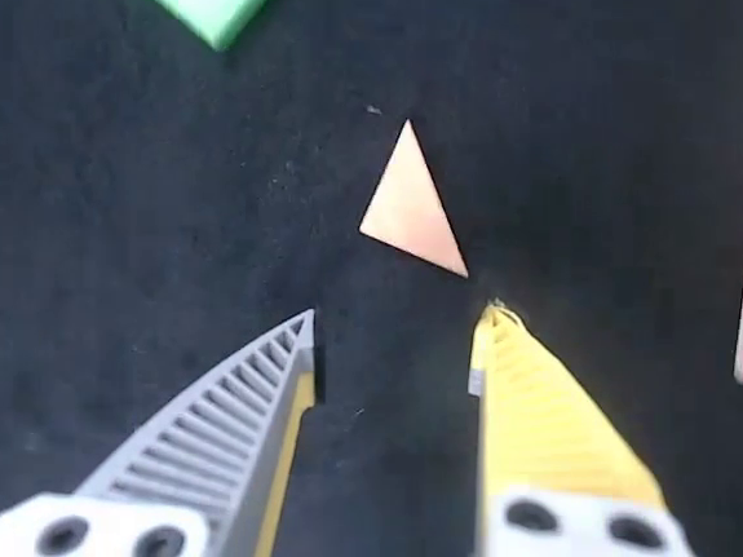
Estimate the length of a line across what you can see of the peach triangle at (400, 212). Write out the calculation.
Actual size ≈ 2.4 cm
Edges: (359, 229), (438, 198)
Size in the image = √((438 - 359)² + (229 - 198)²) = 85 px
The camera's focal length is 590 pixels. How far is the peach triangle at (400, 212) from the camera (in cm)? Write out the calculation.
Distance from the camera = focal length · actual size / size in the image = 590 · 2.4 / 85 = 16.7 cm
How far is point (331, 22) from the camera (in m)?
0.171
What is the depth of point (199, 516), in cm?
7.4
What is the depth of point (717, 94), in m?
0.167
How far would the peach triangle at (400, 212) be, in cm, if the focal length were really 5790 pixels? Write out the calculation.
Distance from the camera = focal length · actual size / size in the image = 5790 · 2.4 / 85 = 163.5 cm
